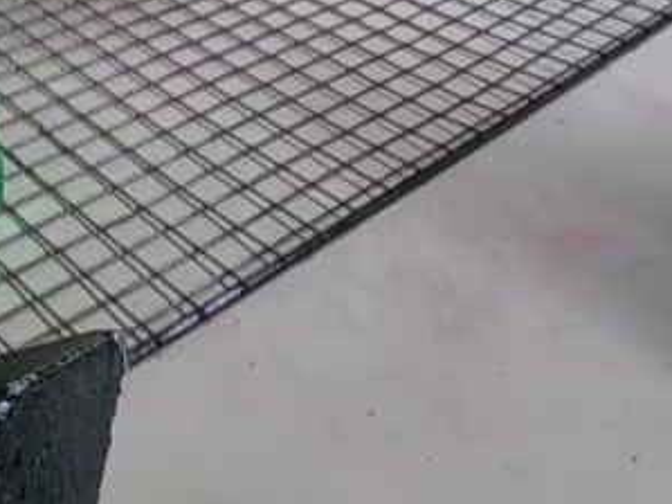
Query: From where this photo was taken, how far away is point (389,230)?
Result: 22.6 cm
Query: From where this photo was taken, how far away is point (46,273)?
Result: 21.8 cm
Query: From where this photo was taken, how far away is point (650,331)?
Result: 19.7 cm
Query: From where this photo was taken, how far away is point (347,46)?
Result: 29.6 cm
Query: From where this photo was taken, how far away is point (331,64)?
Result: 28.8 cm
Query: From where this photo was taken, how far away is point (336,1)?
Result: 32.0 cm
